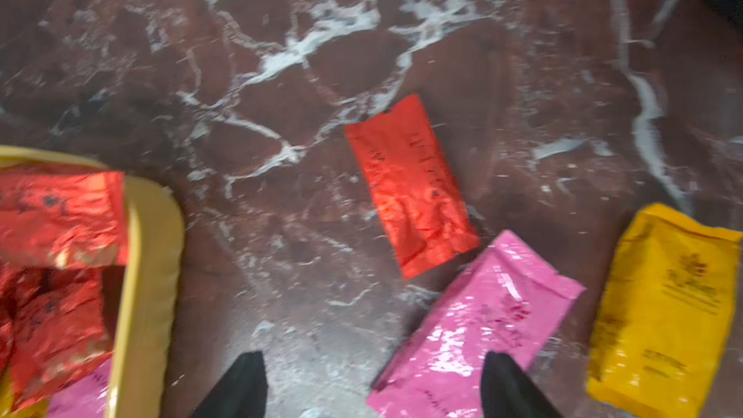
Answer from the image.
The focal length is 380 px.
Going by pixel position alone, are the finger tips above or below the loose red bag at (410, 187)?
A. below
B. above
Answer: A
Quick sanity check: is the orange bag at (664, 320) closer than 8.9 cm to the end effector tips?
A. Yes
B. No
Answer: B
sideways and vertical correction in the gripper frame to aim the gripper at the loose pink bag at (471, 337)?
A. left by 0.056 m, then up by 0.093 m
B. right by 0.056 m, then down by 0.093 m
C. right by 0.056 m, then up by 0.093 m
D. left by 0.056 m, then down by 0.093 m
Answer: B
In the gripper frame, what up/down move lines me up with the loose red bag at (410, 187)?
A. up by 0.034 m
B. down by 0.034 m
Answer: B
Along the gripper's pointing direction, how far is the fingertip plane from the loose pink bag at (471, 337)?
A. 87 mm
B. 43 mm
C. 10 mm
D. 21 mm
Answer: A
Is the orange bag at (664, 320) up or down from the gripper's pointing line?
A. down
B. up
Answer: A
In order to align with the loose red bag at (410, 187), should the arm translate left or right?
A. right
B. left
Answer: A
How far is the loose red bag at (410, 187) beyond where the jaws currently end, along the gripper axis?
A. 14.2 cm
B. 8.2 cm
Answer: A
